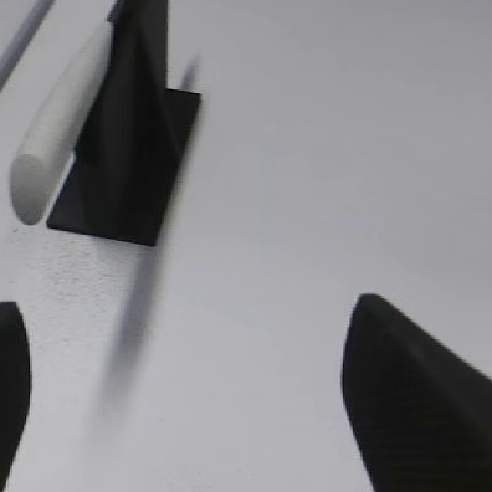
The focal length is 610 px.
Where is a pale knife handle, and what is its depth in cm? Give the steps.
Position in the image: (50, 141)
Edge pixels: (38, 109), (80, 128)
Size in pixels = √((80 - 38)² + (128 - 109)²) = 46 px
True size ≈ 2.1 cm
Depth = focal length · true size / size in pixels = 610 · 2.1 / 46 = 27.8 cm
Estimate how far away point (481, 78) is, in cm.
53.2
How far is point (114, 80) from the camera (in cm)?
34.3
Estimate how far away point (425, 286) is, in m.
0.402
